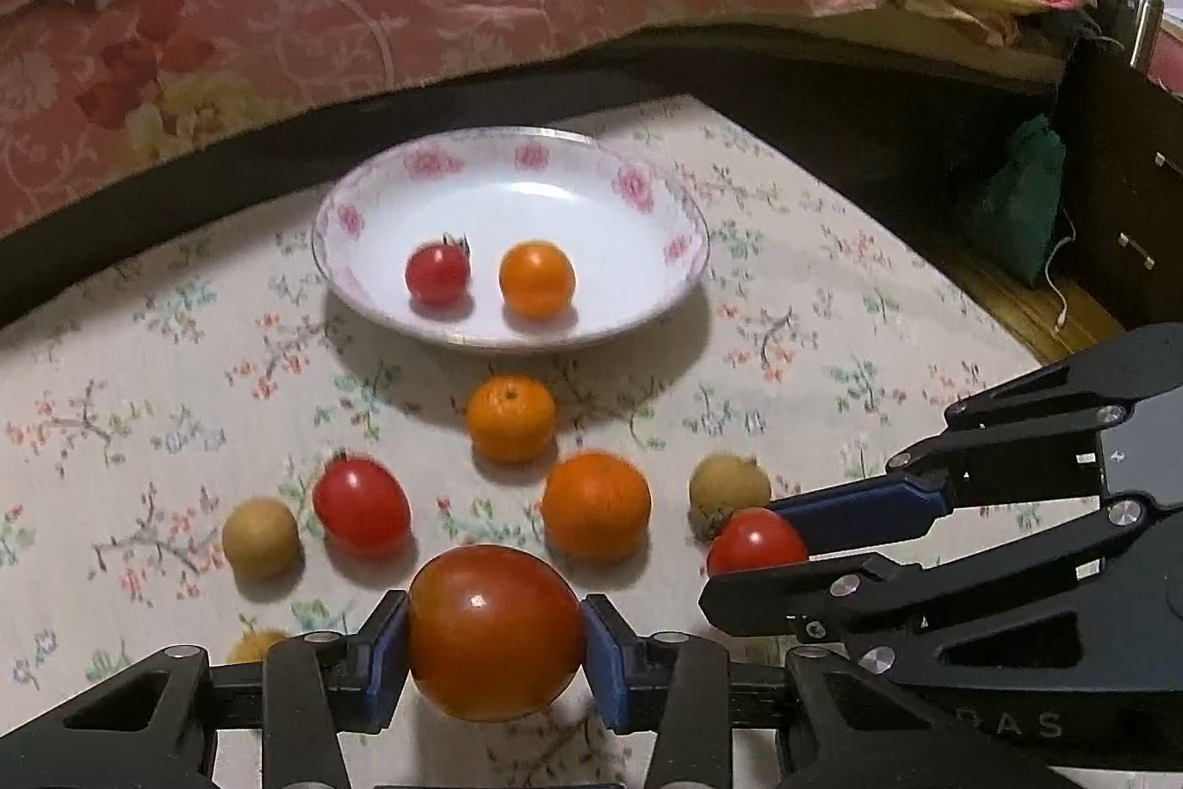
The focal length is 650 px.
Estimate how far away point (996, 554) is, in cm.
9.3
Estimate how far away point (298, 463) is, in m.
0.237
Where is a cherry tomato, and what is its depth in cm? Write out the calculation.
Position in the image: (437, 275)
Endpoints: (437, 241), (437, 306)
Size in the image = 306 - 241 = 65 px
Actual size ≈ 2.8 cm
Depth = focal length × actual size / size in the image = 650 × 2.8 / 65 = 28.0 cm
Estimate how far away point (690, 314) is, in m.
0.291
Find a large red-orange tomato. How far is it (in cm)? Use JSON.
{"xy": [495, 632], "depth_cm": 12.8}
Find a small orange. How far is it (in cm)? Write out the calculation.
Position in the image: (538, 279)
Endpoints: (499, 283), (575, 283)
Size in the image = 575 - 499 = 76 px
Actual size ≈ 3.2 cm
Depth = focal length × actual size / size in the image = 650 × 3.2 / 76 = 27.4 cm
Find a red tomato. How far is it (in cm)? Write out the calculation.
Position in the image: (362, 505)
Endpoints: (339, 455), (384, 560)
Size in the image = √((384 - 339)² + (560 - 455)²) = 114 px
Actual size ≈ 3.7 cm
Depth = focal length × actual size / size in the image = 650 × 3.7 / 114 = 21.1 cm
